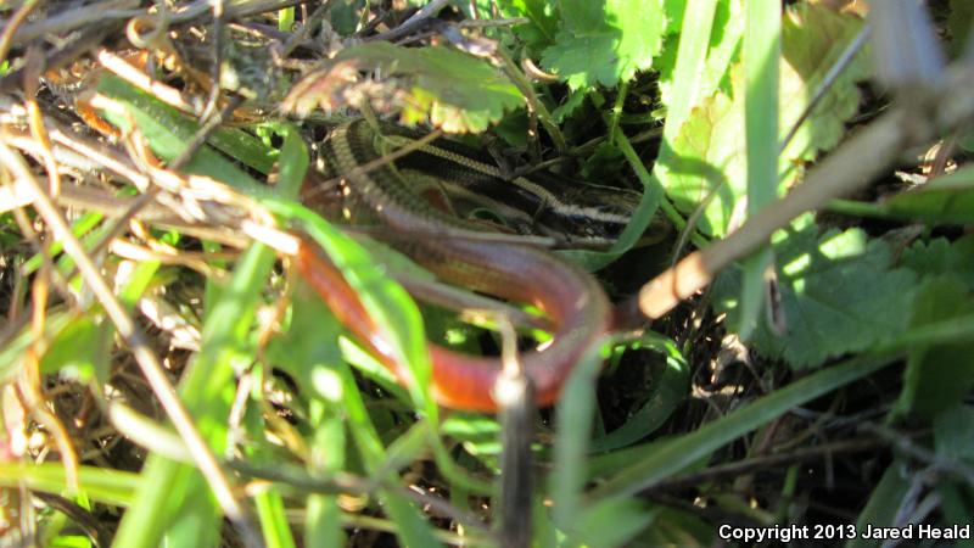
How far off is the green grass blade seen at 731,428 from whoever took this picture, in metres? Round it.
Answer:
0.21 metres
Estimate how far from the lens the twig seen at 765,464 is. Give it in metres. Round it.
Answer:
0.22 metres
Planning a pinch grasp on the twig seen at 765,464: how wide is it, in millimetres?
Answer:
2 millimetres
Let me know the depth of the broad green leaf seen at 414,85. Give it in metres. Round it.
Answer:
0.23 metres
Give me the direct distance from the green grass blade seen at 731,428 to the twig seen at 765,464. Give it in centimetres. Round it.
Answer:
1 centimetre
